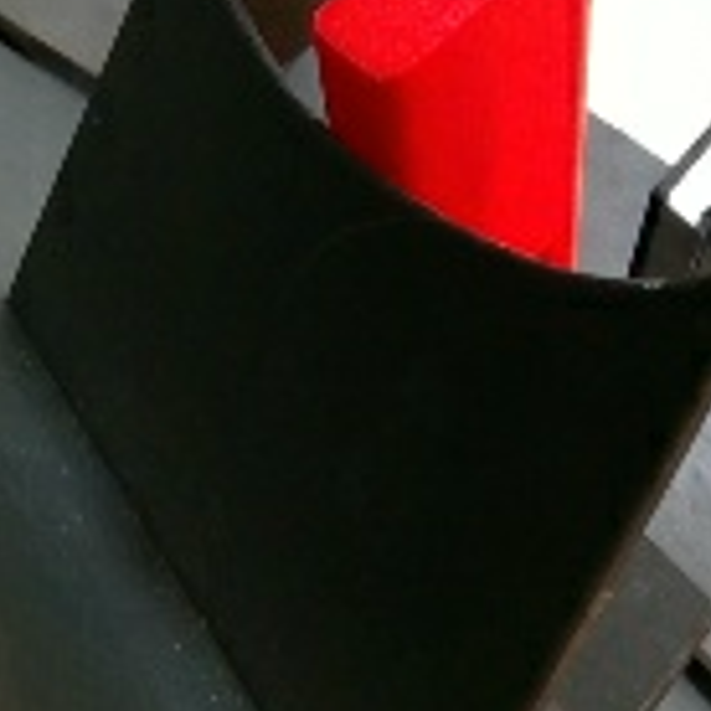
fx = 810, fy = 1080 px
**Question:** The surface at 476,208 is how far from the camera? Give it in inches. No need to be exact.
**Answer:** 6

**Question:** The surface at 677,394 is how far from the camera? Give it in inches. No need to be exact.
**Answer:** 4

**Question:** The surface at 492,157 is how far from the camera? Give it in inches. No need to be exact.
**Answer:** 5

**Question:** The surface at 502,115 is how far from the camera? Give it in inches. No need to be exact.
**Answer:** 5

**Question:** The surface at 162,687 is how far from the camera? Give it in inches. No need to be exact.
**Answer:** 4

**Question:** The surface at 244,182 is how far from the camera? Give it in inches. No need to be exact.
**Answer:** 5

